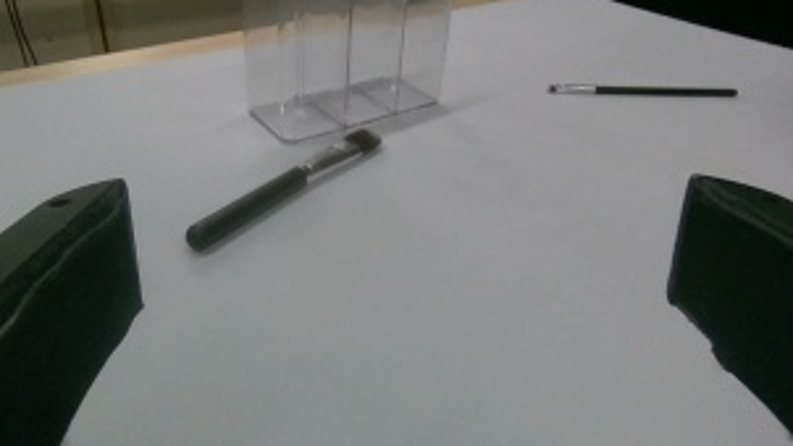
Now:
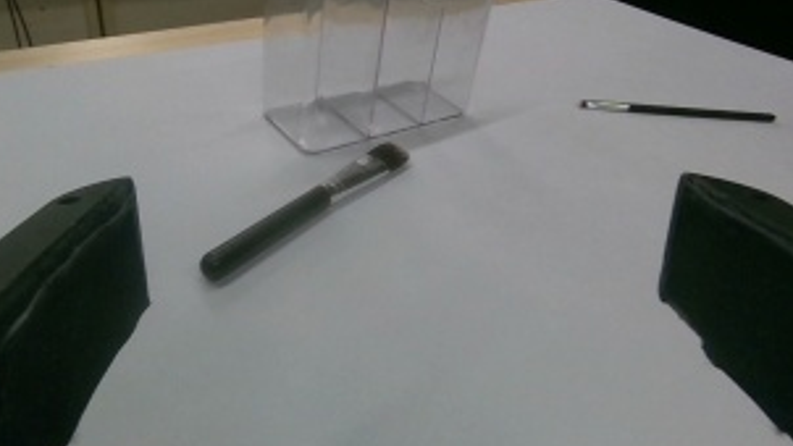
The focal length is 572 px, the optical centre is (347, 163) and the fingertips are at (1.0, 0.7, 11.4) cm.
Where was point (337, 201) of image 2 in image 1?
[313, 180]
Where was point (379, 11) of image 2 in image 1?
[345, 8]
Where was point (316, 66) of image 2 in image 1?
[292, 63]
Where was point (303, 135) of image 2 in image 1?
[284, 127]
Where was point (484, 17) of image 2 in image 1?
[447, 9]
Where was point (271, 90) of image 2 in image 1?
[254, 89]
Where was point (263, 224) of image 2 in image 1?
[244, 201]
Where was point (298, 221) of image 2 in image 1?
[276, 199]
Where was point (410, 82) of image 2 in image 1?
[386, 78]
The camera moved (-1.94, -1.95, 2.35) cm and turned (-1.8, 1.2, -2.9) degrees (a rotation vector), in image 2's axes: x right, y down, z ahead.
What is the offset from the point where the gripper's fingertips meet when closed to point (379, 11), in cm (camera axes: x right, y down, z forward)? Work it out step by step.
Same point in image 1: (345, 8)
Lens distortion: small
Without the rotation = (345, 8) rotated by (1.8, -1.2, 2.9) degrees = (341, -12)
Parallax in x = 341 − 379 = -38 px
Pixels from centre = 341 − 347 = -6 px
Depth = (focal length × move right − pixels from centre × move ahead) / parallax = (572 × (-1.94) − (-6) × 2.35) / (-38) = (-1109.68 − (-14.1)) / (-38) = -1095.58 / (-38) = 28.8 cm
Right of the camera = (x − centre x) × depth / focal length = (379 − 347) × 28.8 / 572 = 1.6 cm
Down from the camera = (y − centre y) × depth / focal length = (11 − 163) × 28.8 / 572 = -7.7 cm
From the fingertips = (right, down, depth) − fingertips = (1.6, -7.7, 28.8) − (1.0, 0.7, 11.4) = (0.6, -8.4, 17.4) cm
Would closing now pinch that exact spot? no
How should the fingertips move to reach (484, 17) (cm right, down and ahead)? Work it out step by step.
Same point in image 1: (447, 9)
Lens distortion: small
Without the rotation = (447, 9) rotated by (1.8, -1.2, 2.9) degrees = (444, -5)
Parallax in x = 444 − 484 = -40 px
Pixels from centre = 444 − 347 = 97 px
Depth = (focal length × move right − pixels from centre × move ahead) / parallax = (572 × (-1.94) − 97 × 2.35) / (-40) = (-1109.68 − 227.95) / (-40) = -1337.63 / (-40) = 33.4 cm
Right of the camera = (x − centre x) × depth / focal length = (484 − 347) × 33.4 / 572 = 8.0 cm
Down from the camera = (y − centre y) × depth / focal length = (17 − 163) × 33.4 / 572 = -8.5 cm
From the fingertips = (right, down, depth) − fingertips = (8.0, -8.5, 33.4) − (1.0, 0.7, 11.4) = (7.0, -9.2, 22.0) cm
Would closing now pinch that exact spot? no
